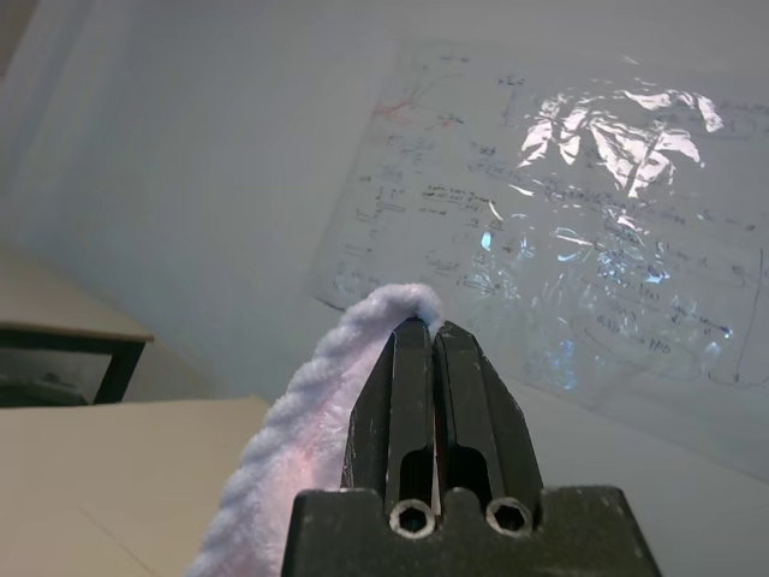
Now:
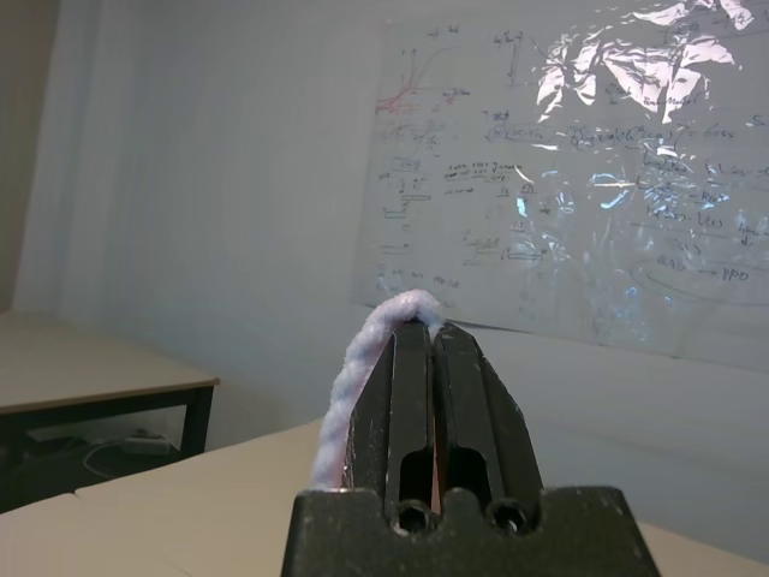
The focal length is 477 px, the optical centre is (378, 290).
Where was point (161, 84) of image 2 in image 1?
[164, 32]
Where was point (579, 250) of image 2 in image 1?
[530, 293]
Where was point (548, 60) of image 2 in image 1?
[541, 112]
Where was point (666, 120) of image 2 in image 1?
[631, 194]
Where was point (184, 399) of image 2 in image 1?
[111, 349]
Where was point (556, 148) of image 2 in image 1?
[531, 194]
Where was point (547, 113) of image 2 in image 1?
[529, 160]
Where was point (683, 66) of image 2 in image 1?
[656, 150]
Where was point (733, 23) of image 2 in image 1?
[705, 124]
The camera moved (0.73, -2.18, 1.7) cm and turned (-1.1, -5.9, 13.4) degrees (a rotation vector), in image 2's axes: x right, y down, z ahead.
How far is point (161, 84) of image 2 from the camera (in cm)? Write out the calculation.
Match in image 1: (164, 32)
Lens distortion: small
Corrected for the turn = (164, 32) rotated by (1.1, 5.9, -13.4) degrees = (166, 81)
Disparity in x = 166 - 161 = 5 px, too small to triangulate
Estimated depth: about 189.9 cm
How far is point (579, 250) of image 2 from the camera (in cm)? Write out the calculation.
Match in image 1: (530, 293)
Lens distortion: small
Corrected for the turn = (530, 293) rotated by (1.1, 5.9, -13.4) degrees = (581, 241)
Disparity in y = 241 - 250 = -9 px, too small to triangulate
Estimated depth: about 108.7 cm
